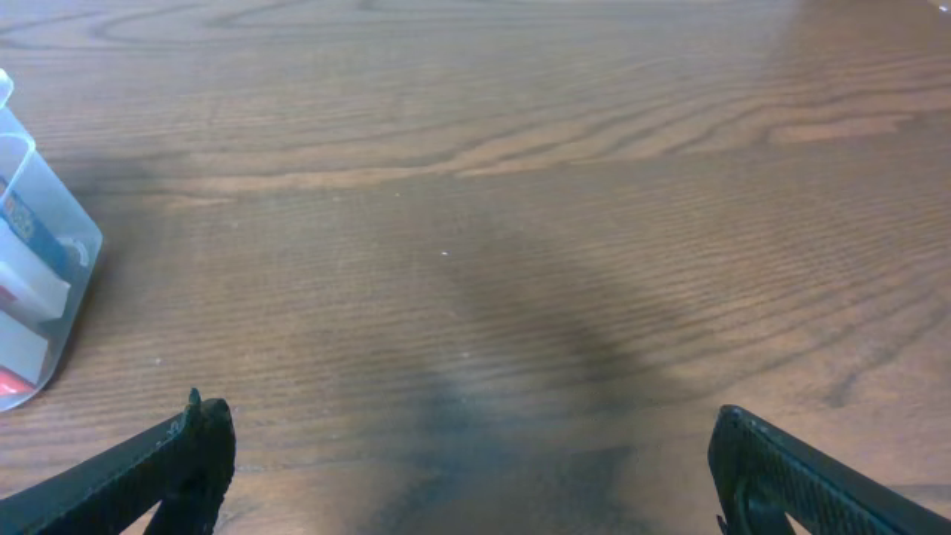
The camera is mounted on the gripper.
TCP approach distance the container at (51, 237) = 14.6 centimetres
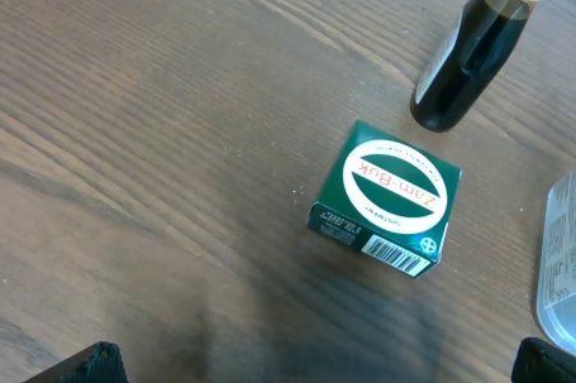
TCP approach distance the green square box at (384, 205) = 11.2 centimetres
